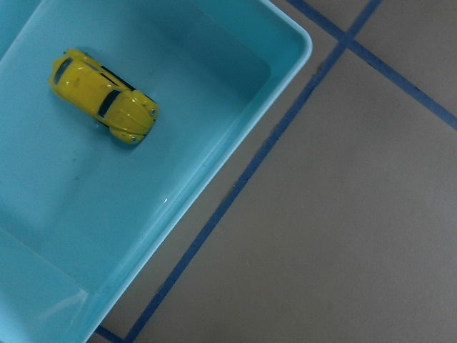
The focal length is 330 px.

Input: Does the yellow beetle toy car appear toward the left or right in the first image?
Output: left
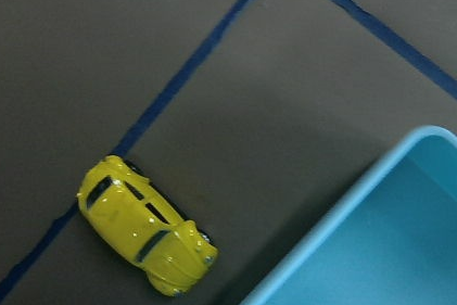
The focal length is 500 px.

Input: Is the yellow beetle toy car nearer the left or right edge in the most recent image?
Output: left
